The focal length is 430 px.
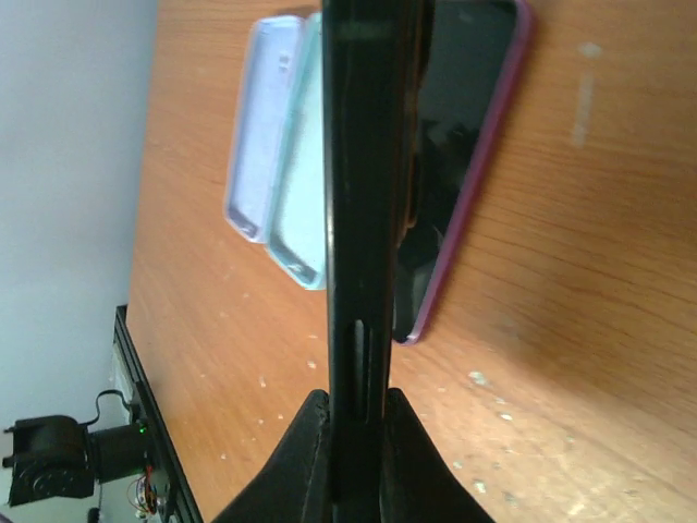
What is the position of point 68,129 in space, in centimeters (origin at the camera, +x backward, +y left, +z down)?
(-63.3, 42.1, -19.6)

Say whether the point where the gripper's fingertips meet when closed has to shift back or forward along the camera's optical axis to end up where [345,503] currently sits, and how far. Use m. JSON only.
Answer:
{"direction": "back", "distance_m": 0.023}

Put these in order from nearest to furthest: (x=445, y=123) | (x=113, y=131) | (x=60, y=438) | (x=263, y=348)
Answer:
1. (x=445, y=123)
2. (x=263, y=348)
3. (x=60, y=438)
4. (x=113, y=131)

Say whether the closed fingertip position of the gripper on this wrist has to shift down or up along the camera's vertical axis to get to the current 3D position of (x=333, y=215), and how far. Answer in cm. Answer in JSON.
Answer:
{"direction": "up", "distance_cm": 3.8}

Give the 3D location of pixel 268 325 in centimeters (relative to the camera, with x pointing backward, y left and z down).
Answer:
(-31.4, 5.9, 4.8)

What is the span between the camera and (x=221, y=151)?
0.385 m

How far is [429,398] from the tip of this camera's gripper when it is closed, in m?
0.107

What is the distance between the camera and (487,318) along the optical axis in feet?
0.552

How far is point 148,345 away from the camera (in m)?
0.598

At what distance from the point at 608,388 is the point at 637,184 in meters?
0.064

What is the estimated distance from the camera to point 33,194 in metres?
0.639

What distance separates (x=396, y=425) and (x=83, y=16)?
0.744m

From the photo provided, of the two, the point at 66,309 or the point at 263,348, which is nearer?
the point at 263,348

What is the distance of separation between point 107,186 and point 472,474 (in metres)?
0.716

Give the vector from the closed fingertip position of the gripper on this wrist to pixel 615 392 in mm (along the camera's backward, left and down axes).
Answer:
(-36, -82, 9)

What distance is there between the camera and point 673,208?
0.393 feet

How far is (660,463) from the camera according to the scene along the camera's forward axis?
122 millimetres

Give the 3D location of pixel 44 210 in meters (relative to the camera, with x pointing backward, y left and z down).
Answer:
(-0.656, 0.473, -0.075)

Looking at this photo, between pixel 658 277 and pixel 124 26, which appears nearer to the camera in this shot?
pixel 658 277

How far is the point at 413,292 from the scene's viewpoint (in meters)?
0.188

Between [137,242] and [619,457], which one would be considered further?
[137,242]

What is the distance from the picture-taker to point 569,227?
14.3 centimetres

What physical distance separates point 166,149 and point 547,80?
49.0 centimetres

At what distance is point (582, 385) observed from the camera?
0.139 m

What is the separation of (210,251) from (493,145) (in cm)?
30.8

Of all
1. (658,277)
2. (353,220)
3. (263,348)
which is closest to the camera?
(353,220)

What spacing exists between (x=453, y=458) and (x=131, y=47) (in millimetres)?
717
